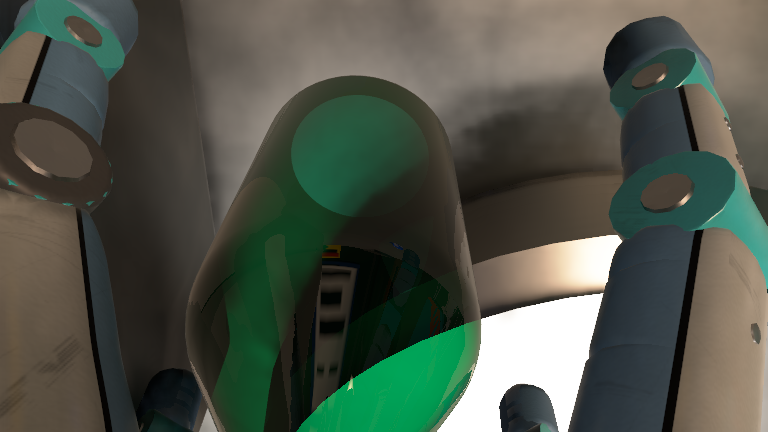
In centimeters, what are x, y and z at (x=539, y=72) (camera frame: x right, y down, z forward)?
(5.3, -4.9, 17.4)

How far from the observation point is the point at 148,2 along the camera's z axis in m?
0.129

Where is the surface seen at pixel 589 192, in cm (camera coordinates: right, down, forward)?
(7.2, -0.8, 18.0)

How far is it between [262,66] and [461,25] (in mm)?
68

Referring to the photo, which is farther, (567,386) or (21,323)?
(567,386)

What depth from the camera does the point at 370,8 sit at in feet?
0.538

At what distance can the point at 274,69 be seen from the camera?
17.6 centimetres

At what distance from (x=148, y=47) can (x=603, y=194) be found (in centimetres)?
14.9

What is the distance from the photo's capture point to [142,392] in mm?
142

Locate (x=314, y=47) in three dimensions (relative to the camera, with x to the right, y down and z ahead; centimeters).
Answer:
(-2.3, -5.6, 17.2)

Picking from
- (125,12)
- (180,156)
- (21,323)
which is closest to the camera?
(21,323)

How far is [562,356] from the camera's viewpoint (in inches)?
6.78

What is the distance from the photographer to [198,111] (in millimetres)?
186

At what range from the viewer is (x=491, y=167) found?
7.70 inches

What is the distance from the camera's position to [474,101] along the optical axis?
181 millimetres

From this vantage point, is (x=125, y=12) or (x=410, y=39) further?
(x=410, y=39)

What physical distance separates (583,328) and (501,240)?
38 mm

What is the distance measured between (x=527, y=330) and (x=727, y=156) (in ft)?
0.363

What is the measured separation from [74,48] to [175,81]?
79mm

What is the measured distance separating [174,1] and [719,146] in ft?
0.456

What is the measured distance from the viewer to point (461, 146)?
0.191m

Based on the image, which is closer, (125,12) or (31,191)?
(31,191)

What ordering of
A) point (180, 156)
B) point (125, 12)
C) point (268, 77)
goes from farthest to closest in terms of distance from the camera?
point (268, 77) > point (180, 156) > point (125, 12)
